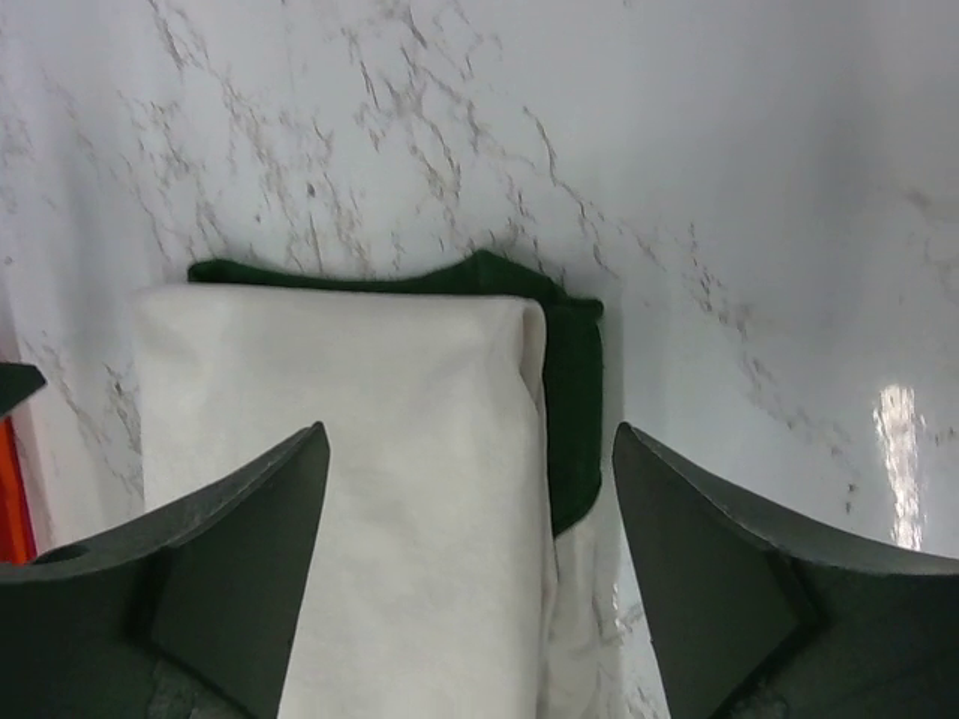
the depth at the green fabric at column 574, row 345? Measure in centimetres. approx. 19.9 cm
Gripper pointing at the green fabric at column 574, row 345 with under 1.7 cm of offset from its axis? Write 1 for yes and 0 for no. 0
